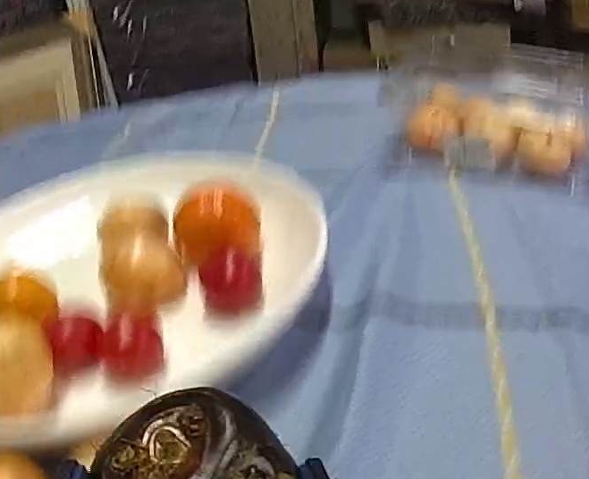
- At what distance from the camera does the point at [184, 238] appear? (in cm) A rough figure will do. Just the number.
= 29
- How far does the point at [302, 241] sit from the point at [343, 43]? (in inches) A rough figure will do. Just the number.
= 49
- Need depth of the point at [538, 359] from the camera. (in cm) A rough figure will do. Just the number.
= 23
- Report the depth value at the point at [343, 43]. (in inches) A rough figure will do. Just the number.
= 55
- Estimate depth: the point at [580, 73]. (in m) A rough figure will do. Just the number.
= 0.37
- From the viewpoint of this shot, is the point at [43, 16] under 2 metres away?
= yes
